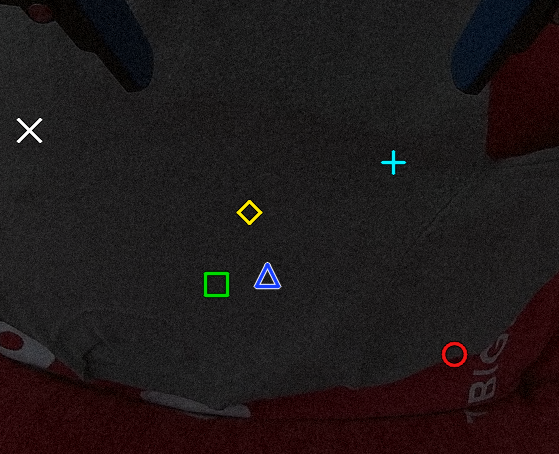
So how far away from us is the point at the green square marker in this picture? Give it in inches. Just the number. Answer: 8.8
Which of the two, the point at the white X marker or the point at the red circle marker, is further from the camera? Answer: point at the red circle marker
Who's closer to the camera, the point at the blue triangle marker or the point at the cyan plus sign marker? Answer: point at the cyan plus sign marker
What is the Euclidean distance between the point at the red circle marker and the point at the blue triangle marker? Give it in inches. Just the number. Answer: 6.2
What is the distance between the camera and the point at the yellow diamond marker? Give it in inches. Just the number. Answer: 7.9
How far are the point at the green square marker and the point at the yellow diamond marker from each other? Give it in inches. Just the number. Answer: 2.1
